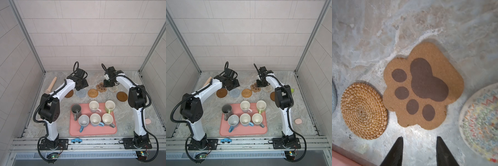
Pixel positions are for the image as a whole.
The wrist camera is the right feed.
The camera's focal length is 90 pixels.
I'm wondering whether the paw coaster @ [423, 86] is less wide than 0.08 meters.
No
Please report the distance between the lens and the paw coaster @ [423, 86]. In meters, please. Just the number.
0.144
